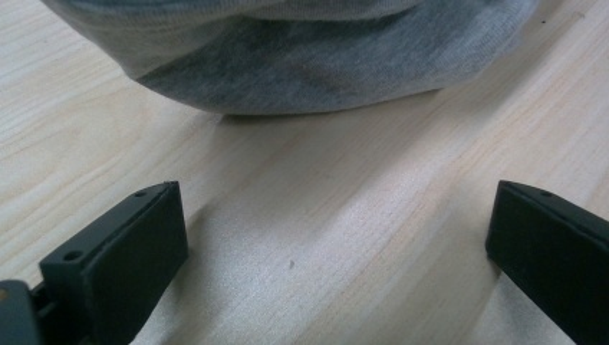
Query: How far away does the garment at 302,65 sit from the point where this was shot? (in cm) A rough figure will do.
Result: I'd estimate 10 centimetres.
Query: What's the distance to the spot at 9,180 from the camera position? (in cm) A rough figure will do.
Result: It's about 11 centimetres away.
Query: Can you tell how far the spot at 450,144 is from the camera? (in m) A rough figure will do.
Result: 0.12 metres.
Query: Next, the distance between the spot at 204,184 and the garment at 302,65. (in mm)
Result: My estimate is 52 millimetres.
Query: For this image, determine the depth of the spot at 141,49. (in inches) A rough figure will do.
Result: It's roughly 3 inches from the lens.
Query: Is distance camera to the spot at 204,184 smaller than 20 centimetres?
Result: yes
